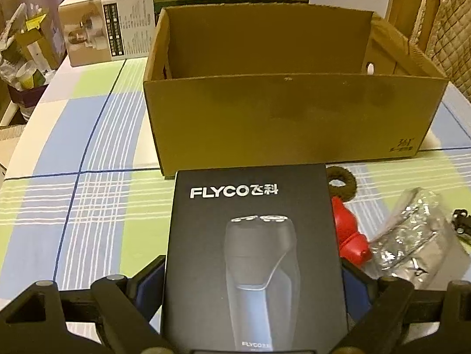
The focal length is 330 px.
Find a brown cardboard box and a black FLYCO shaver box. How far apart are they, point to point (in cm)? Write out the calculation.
Brown cardboard box: at (244, 84), depth ≈ 29.0 cm
Black FLYCO shaver box: at (253, 280), depth ≈ 12.8 cm
Gap in the image plane ≈ 13.0 cm
Depth gap = 29.0 - 12.8 = 16.2 cm
Straight-line distance = √(gap in the image plane² + depth gap²) = √(13.0² + 16.2²) = 20.8 cm
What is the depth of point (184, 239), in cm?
13.9
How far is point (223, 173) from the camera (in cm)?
15.9
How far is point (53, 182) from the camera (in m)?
0.357
